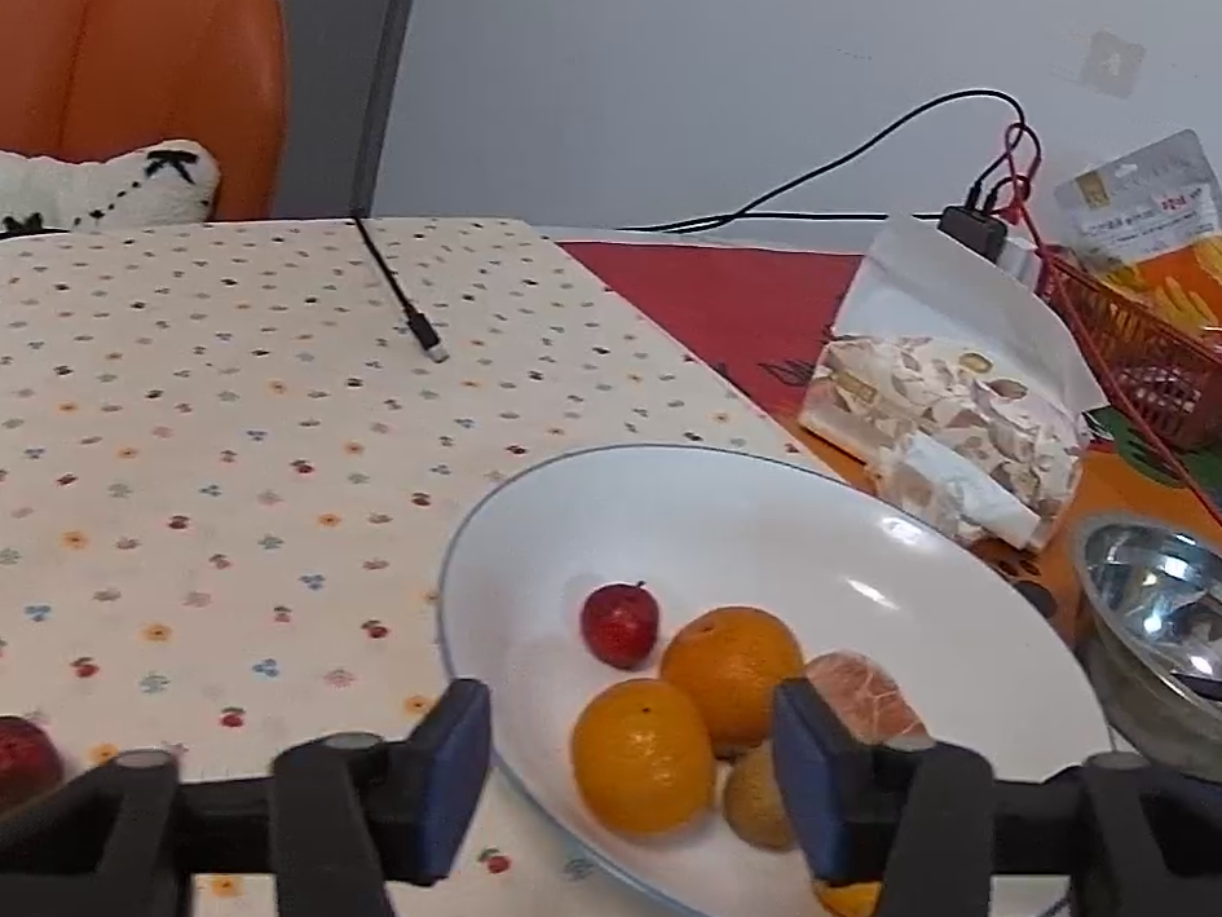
Keeping the red fruit @ (x=621, y=621) where it is, which way must the peeled pink pomelo segment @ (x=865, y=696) be moved to reach it, right or left? Answer: Left
Quick check: is the small orange @ (x=635, y=749) more than 0.05 m wide? Write 1 for yes and 0 for no. Answer: 0
Which way, left or right, should the peeled pink pomelo segment be dragged across the image to reach the small orange @ (x=635, y=749)? Answer: Left
